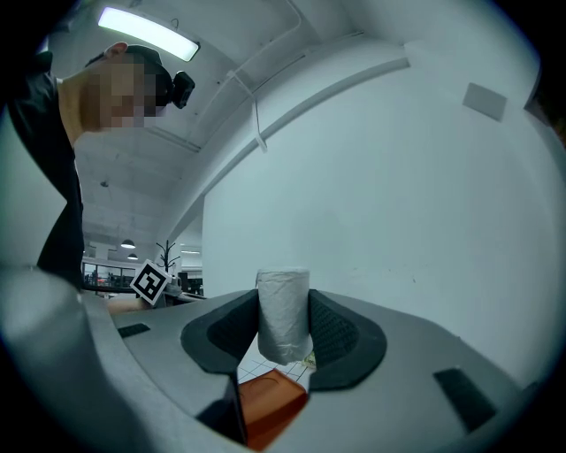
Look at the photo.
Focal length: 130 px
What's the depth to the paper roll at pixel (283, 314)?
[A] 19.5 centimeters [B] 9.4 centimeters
[B]
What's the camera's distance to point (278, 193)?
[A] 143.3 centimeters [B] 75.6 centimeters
[B]
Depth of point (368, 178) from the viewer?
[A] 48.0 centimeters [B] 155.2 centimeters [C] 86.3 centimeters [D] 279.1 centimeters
[A]
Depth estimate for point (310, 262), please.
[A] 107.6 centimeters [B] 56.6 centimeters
[B]
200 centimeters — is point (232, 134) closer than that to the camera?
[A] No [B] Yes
[B]
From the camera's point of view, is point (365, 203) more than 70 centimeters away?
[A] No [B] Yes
[A]
